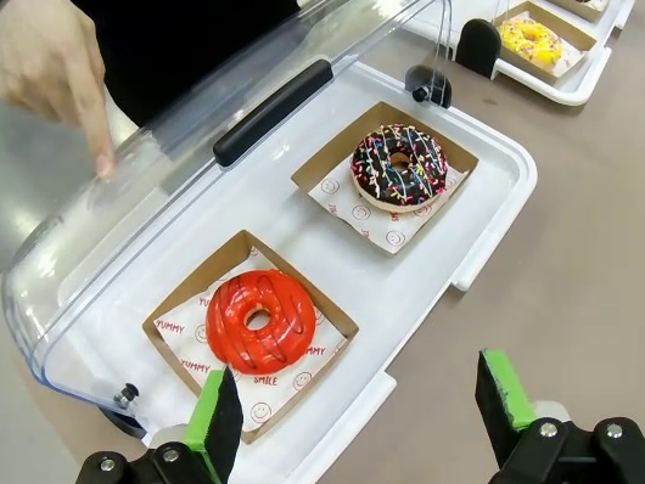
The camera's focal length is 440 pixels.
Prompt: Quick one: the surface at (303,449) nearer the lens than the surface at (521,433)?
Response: no

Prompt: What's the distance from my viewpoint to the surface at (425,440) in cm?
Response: 33.5 cm

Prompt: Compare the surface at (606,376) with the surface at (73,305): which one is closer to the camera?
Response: the surface at (73,305)

